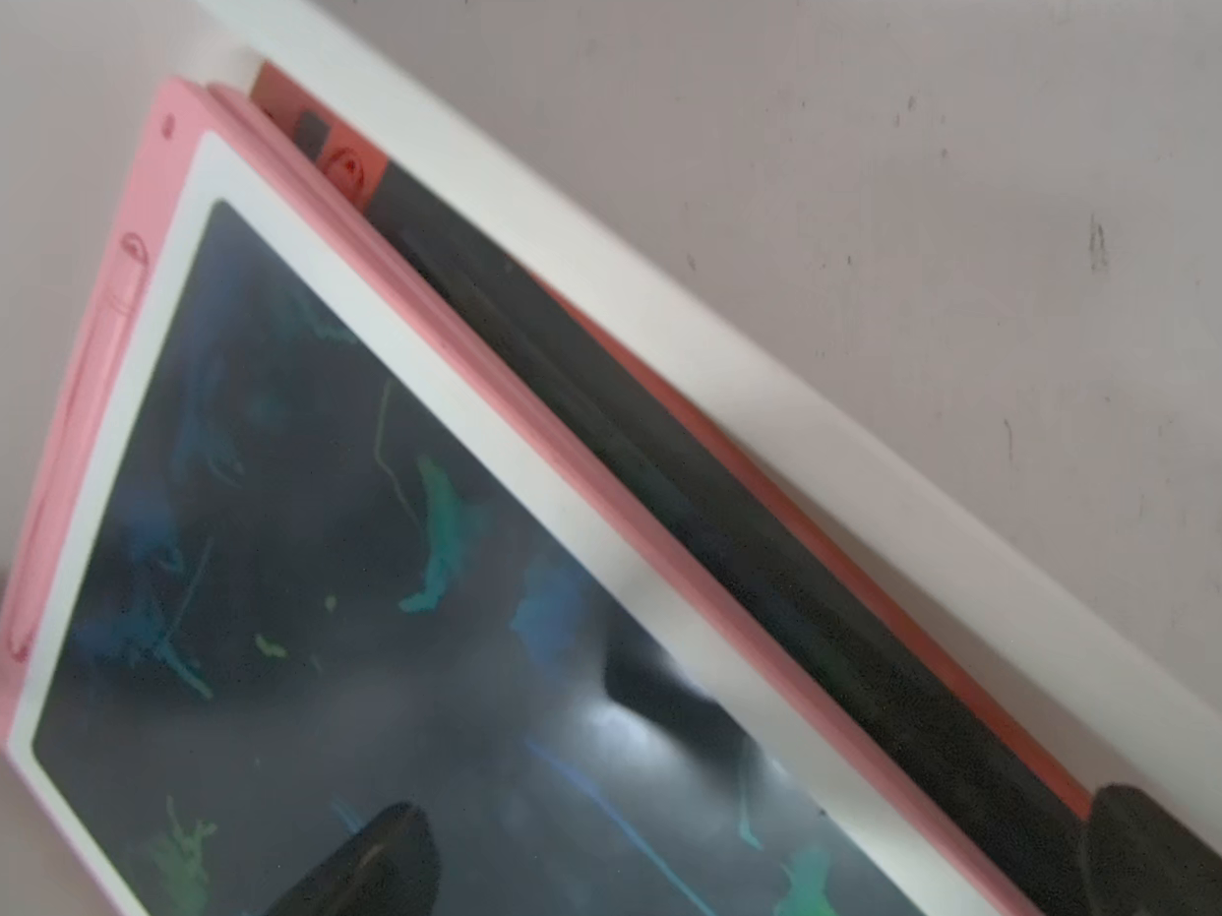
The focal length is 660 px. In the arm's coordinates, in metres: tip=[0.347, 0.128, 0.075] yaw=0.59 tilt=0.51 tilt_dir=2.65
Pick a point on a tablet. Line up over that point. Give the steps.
Tablet: pixel (351, 600)
Spot straight below the gripper: (756, 671)
Error right in the picture ~ -0.080 m
Error up in the picture ~ 0.020 m
Picture right, in the arm's axes = (cos(yaw), sin(yaw)) = (cos(0.59), sin(0.59)) = (0.831, 0.556)
Picture up, in the arm's axes = (-sin(yaw), cos(yaw)) = (-0.556, 0.831)
Move = error right * picture right + error up * picture up = -0.080 * (0.831, 0.556) + 0.020 * (-0.556, 0.831) = (-0.078, -0.028) m
New position = tip + move = (0.347, 0.128) + (-0.078, -0.028) = (0.269, 0.100) m
Distance to move = sqrt((-0.078)**2 + (-0.028)**2) = 0.083 m
Lined up already (within 0.02 m)? 0.083 >= 0.02, so no
